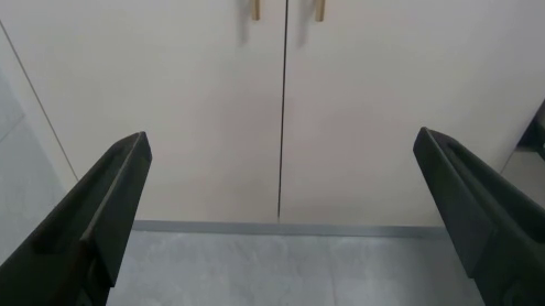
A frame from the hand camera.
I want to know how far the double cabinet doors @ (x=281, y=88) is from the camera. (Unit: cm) 54.7 cm
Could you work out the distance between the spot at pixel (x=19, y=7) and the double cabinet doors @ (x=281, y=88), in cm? 37.4 cm
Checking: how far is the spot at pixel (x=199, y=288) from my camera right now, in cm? 79.7 cm
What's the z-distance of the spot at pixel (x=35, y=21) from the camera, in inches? 18.4 in
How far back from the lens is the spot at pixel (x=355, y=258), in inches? 33.9 in
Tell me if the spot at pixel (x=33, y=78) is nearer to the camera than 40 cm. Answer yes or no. no
